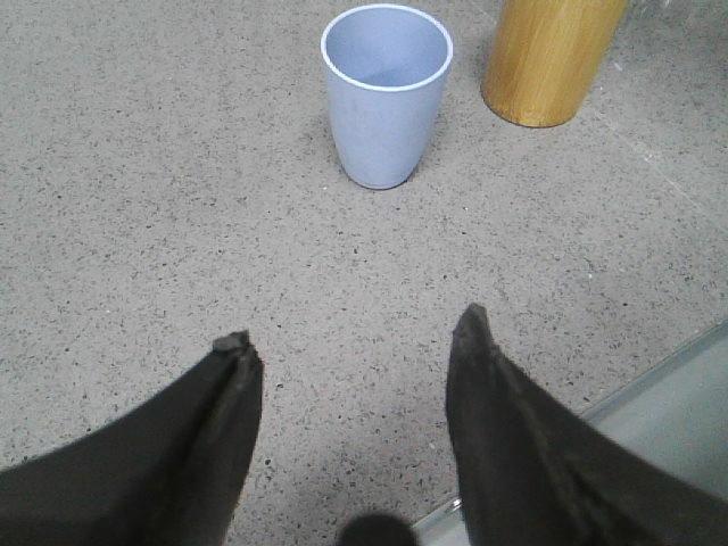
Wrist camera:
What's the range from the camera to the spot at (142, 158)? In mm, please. In this image, the depth of the spot at (142, 158) is roughly 419 millimetres.
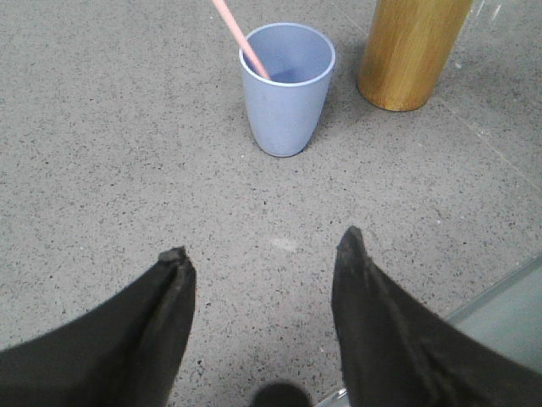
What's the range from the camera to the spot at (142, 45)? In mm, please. In this image, the depth of the spot at (142, 45) is roughly 507 millimetres.
